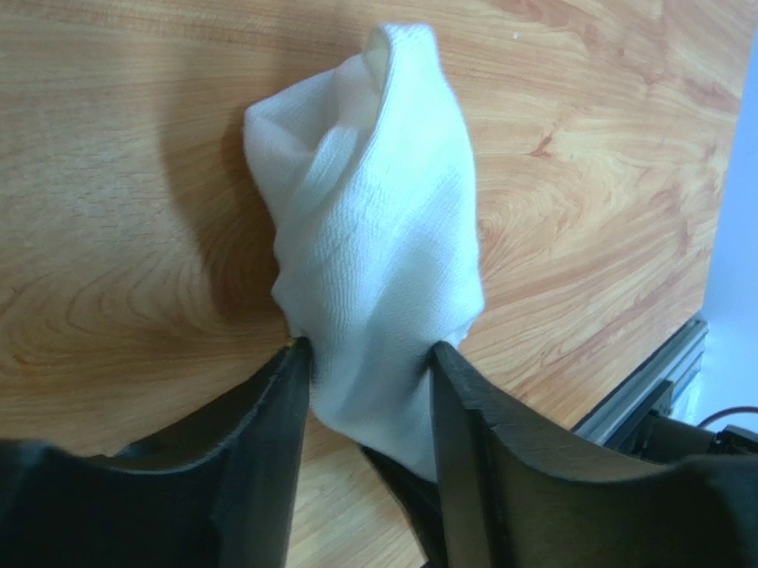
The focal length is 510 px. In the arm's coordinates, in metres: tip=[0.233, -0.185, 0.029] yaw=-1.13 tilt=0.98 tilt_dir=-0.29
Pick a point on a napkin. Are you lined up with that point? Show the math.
Napkin: pixel (370, 214)
Spot straight below the gripper: (369, 354)
Error right in the picture ~ -0.010 m
Error up in the picture ~ 0.041 m
Picture right, in the arm's axes = (cos(yaw), sin(yaw)) = (cos(-1.13), sin(-1.13)) = (0.427, -0.904)
Picture up, in the arm's axes = (-sin(yaw), cos(yaw)) = (0.904, 0.427)
Move = error right * picture right + error up * picture up = -0.010 * (0.427, -0.904) + 0.041 * (0.904, 0.427) = (0.033, 0.027) m
Goal = tip + move = (0.233, -0.185) + (0.033, 0.027) = (0.266, -0.158) m
Distance to move = sqrt(0.033**2 + 0.027**2) = 0.043 m
Lined up (within 0.02 m)? 0.043 >= 0.02, so no
